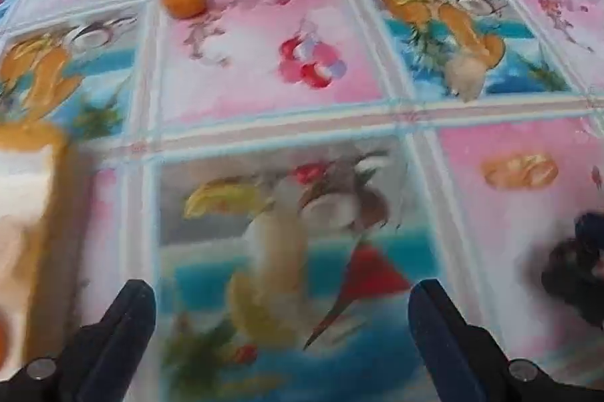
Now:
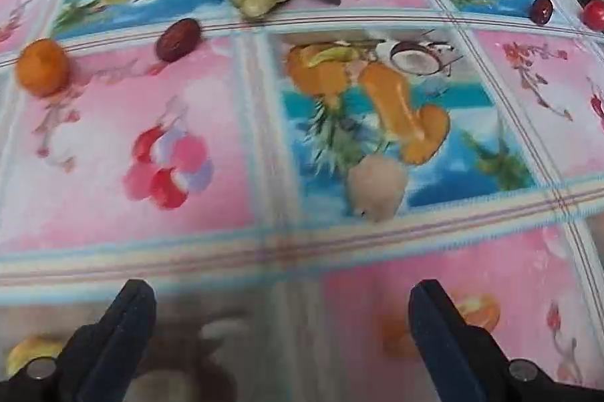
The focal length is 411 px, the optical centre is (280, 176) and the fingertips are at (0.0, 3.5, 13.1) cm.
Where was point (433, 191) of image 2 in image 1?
[501, 86]
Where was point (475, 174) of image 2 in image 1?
[528, 79]
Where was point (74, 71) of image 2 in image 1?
[209, 1]
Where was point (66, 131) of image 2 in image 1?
[214, 41]
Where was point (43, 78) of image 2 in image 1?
[190, 1]
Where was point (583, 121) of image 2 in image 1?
[603, 55]
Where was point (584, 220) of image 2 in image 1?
out of view
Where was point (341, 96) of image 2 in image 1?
[427, 24]
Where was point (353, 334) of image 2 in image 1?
[464, 169]
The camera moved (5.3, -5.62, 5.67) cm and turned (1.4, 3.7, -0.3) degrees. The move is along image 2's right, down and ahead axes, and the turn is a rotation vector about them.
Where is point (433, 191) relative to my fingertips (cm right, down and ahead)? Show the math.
Same point in image 1: (501, 86)
Lens distortion: too large to triangulate
Depth ≈ 17.7 cm
Right of the camera ≈ 7.0 cm
Down from the camera ≈ 0.7 cm
From the fingertips = (right, down, depth) - fingertips = (7.0, 0.7, 17.7) - (0.0, 3.5, 13.1) = (7.0, -2.8, 4.6) cm
Between the fingers? no
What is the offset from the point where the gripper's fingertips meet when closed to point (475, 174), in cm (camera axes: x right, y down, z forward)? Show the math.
Same point in image 1: (528, 79)
Lens distortion: too large to triangulate
Depth ≈ 18.4 cm
Right of the camera ≈ 9.5 cm
Down from the camera ≈ -0.1 cm
From the fingertips = (right, down, depth) - fingertips = (9.5, -0.1, 18.4) - (0.0, 3.5, 13.1) = (9.5, -3.6, 5.3) cm
Between the fingers? no
